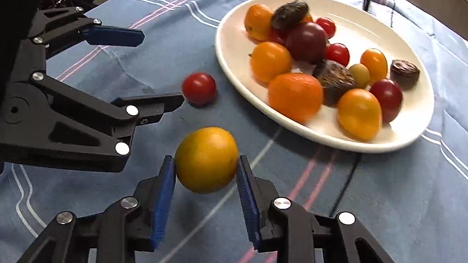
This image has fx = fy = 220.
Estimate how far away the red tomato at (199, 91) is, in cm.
20.1
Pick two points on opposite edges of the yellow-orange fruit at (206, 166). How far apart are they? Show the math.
Real size ≈ 3.7 cm
Endpoints: (206, 127), (206, 193)
Size in the image = 193 - 127 = 66 px
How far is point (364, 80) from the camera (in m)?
0.170
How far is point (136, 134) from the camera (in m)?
0.186
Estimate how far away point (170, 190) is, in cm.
10.1
